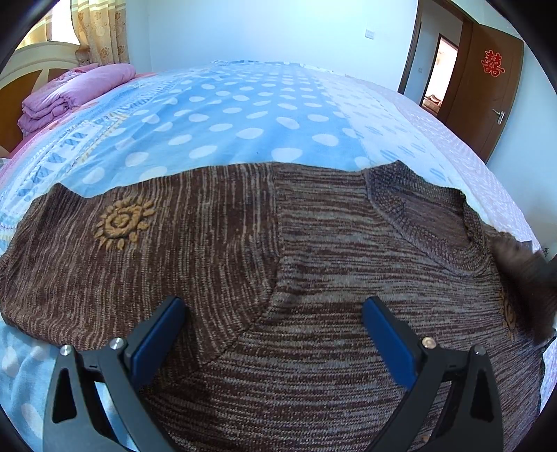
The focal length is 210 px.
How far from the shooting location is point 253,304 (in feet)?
0.346

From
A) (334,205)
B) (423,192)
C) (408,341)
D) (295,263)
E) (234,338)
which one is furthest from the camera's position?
(423,192)

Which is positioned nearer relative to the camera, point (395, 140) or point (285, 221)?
point (285, 221)

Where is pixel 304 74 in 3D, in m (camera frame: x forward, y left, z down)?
(0.587, -0.112, -0.576)

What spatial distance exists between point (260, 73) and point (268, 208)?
2.051 ft

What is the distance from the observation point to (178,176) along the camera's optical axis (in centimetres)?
16.6

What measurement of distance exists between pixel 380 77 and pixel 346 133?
207.5 centimetres

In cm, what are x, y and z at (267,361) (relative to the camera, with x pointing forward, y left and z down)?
(8.8, 0.2, 5.8)

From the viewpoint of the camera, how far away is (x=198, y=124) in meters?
0.249

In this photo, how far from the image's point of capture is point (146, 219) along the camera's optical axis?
0.451ft

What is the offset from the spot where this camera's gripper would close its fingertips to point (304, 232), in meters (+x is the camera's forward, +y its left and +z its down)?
(0.003, -0.020, -0.038)

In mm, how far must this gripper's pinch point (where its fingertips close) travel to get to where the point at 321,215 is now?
62

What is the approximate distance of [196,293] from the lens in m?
0.107

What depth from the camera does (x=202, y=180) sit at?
162mm

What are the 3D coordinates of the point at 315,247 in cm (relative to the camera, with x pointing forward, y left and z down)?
(12.8, -2.6, 0.6)

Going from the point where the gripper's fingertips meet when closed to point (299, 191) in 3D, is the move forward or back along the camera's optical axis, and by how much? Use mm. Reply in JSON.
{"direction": "forward", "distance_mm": 28}

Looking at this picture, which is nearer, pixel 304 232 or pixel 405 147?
pixel 304 232

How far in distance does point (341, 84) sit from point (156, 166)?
2.133 feet

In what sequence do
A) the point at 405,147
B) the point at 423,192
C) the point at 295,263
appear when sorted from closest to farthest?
the point at 295,263
the point at 423,192
the point at 405,147

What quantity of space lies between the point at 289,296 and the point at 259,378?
4.6cm

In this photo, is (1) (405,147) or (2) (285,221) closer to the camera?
(2) (285,221)

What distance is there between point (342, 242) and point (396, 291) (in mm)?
48

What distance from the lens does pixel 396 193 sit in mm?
177

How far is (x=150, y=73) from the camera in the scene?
2.449 ft

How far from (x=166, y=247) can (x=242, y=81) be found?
0.498 meters

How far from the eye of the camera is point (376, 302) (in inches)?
3.71

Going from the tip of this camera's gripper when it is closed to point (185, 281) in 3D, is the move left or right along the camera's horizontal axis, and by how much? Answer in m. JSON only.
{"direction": "left", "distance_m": 0.049}
